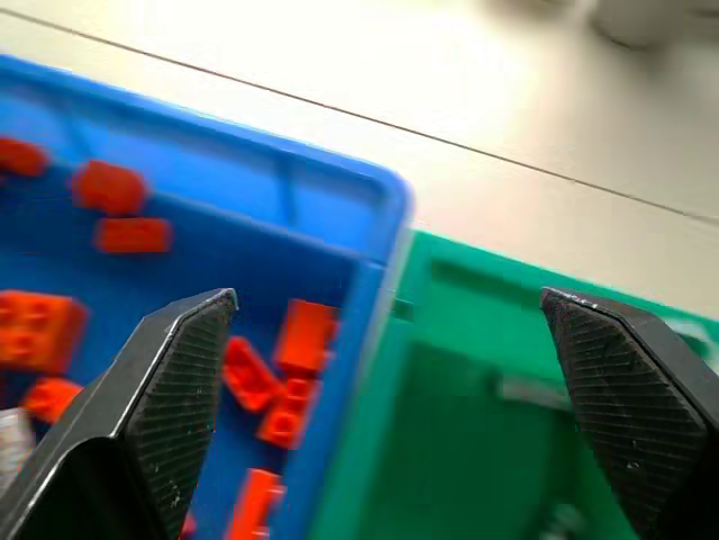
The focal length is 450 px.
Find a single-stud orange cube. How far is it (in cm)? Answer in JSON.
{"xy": [126, 235], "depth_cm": 22.3}
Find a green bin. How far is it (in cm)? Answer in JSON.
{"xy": [470, 366], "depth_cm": 20.3}
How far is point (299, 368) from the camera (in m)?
0.187
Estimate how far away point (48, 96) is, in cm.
20.4
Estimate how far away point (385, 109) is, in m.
0.284
